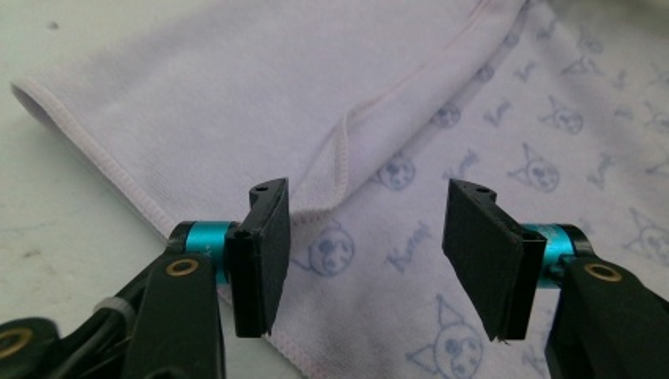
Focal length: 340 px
is the point at x=276, y=52 behind the point at x=358, y=245 depth-wise
Answer yes or no.
yes
delta depth the point at x=609, y=150 vs the point at x=11, y=193, in millimeters?
The offset in depth of the point at x=609, y=150 relative to the point at x=11, y=193 is 59mm.
How far is the point at x=554, y=163 from me, looking through this camera, in millimeters?
Along the camera's viewing axis, the point at x=554, y=163 is 186mm out.
Which is further into the scene, the point at x=636, y=195 or the point at x=115, y=174?
Of the point at x=636, y=195 and the point at x=115, y=174, the one farther from the camera is the point at x=636, y=195.
